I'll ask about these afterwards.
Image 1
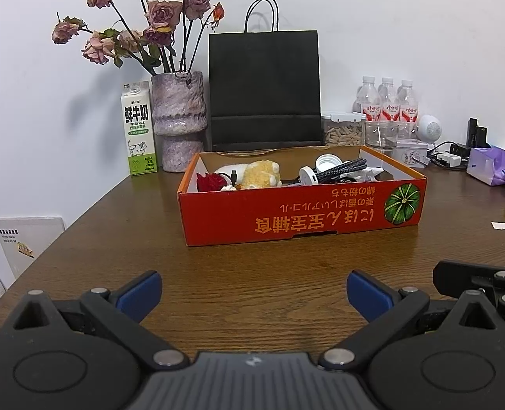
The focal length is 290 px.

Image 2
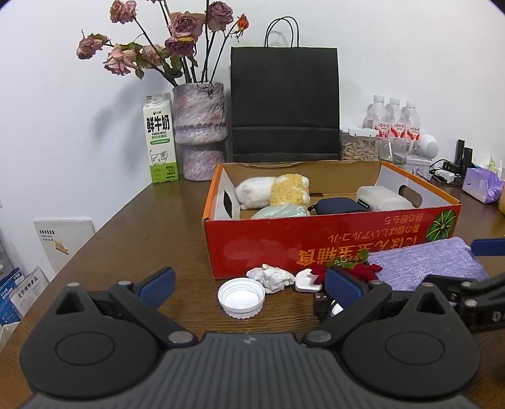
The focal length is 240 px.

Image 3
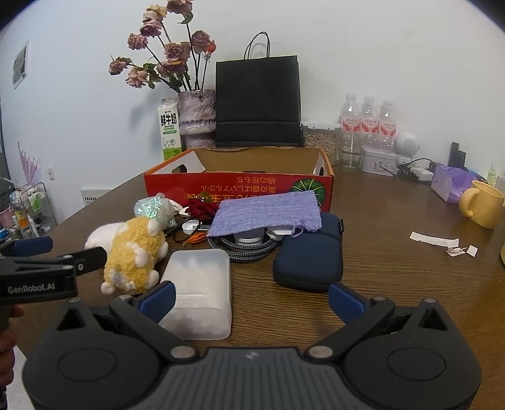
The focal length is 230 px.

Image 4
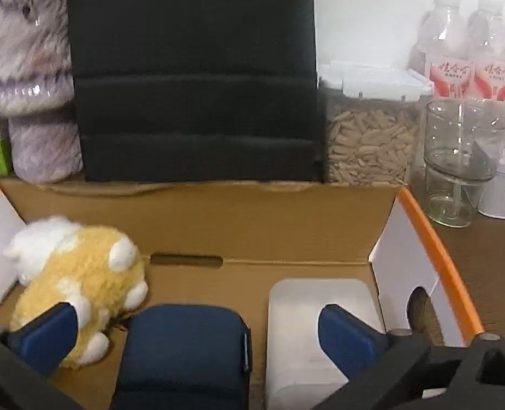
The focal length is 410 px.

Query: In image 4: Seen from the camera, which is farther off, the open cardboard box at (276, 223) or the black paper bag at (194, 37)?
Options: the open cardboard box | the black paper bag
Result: the black paper bag
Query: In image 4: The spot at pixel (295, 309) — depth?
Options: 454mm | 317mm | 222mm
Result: 222mm
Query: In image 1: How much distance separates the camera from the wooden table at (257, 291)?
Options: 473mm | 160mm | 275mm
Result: 275mm
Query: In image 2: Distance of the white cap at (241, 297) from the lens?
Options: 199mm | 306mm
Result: 199mm
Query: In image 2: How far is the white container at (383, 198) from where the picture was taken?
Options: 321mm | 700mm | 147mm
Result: 321mm
